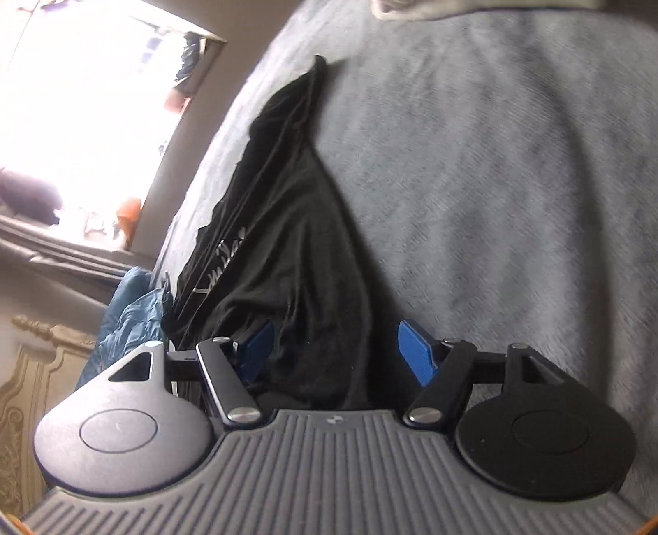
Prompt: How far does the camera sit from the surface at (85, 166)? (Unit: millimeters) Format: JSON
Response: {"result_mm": 1597}

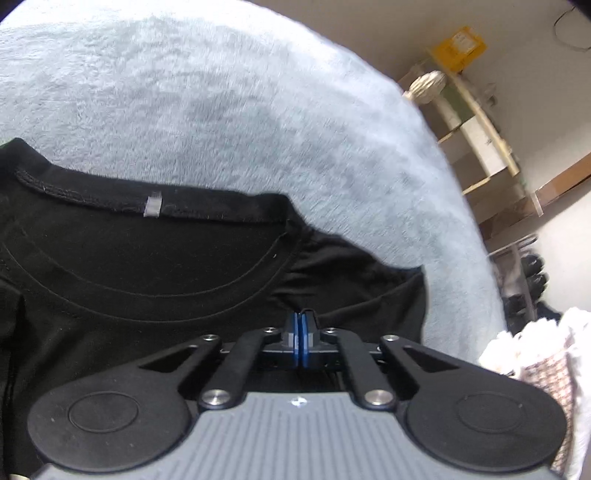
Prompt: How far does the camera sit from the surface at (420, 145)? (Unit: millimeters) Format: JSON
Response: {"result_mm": 482}

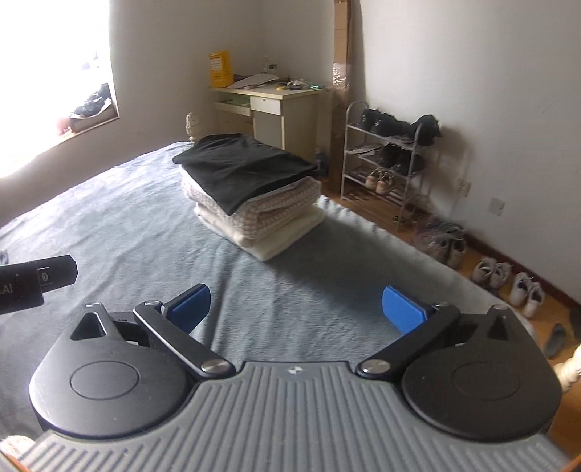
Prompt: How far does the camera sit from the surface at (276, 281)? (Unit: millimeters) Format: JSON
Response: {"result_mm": 562}

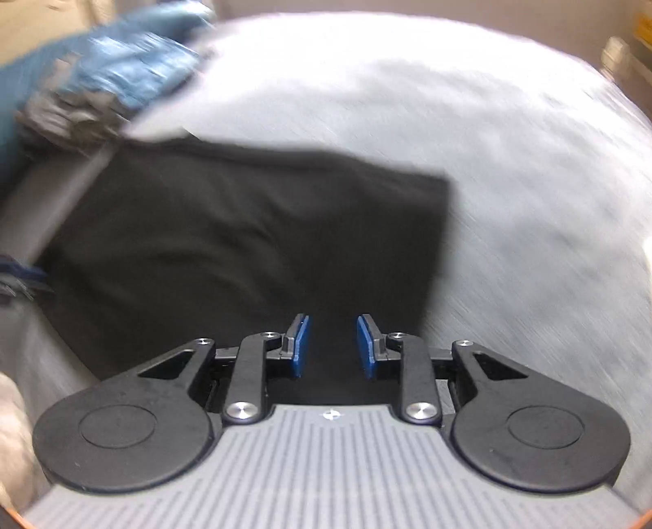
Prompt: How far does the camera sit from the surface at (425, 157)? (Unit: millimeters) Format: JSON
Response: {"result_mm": 318}

